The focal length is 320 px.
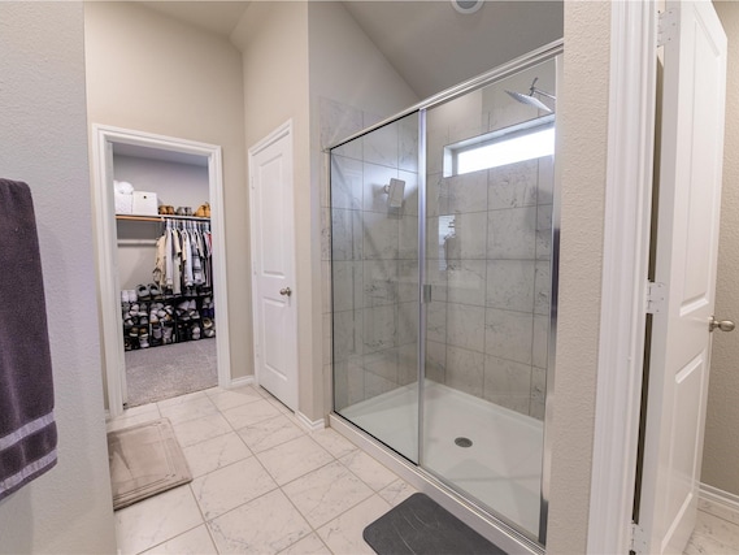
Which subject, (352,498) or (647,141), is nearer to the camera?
(647,141)

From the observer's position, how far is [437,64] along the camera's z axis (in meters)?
2.37

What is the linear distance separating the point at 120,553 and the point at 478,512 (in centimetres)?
150

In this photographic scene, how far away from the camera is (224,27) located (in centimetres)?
258

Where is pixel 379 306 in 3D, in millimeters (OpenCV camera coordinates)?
(81, 221, 2486)

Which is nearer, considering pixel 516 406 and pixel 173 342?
pixel 516 406

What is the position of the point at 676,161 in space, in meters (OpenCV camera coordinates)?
(0.80, -0.30, 0.83)

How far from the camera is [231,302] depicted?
114 inches

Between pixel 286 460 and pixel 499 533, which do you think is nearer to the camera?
pixel 499 533

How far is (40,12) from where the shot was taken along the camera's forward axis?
35.0 inches

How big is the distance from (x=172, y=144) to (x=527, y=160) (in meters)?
2.62

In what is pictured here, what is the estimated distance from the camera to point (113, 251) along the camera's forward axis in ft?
7.83

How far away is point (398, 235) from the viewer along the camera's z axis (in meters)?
2.43

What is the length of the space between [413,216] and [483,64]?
1168 millimetres

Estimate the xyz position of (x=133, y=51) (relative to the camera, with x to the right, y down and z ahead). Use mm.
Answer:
(-1707, -1632, 2346)

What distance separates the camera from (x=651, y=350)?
893 millimetres

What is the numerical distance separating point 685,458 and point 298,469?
173cm

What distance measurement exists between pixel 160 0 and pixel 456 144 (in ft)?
7.69

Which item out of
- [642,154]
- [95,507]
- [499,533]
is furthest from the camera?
[499,533]

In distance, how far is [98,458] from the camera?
3.44ft

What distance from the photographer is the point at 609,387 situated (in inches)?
33.7

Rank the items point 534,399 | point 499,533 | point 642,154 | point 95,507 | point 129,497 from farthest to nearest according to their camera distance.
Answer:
point 534,399, point 129,497, point 499,533, point 95,507, point 642,154

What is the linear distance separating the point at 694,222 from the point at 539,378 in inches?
58.9
